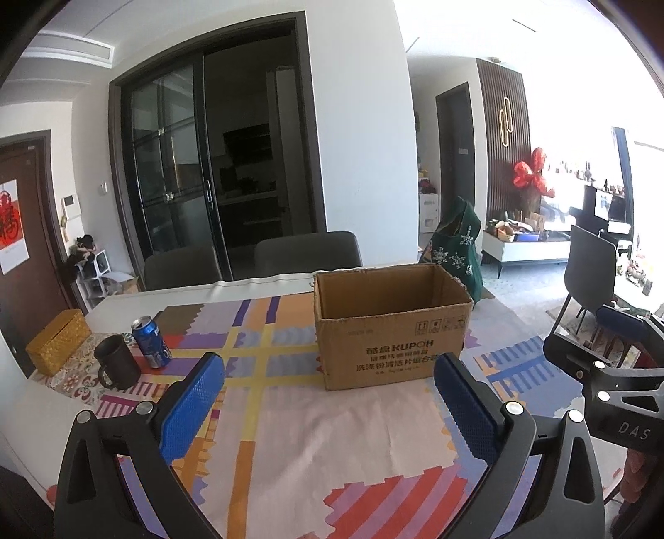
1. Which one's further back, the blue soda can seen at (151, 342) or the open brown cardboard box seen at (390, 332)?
The blue soda can
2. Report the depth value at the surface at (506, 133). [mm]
1778 millimetres
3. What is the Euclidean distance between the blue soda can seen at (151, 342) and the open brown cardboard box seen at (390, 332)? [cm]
45.5 centimetres
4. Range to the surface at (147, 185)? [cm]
143.8 centimetres
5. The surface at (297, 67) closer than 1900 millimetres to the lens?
Yes
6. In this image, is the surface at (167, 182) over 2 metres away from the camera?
No
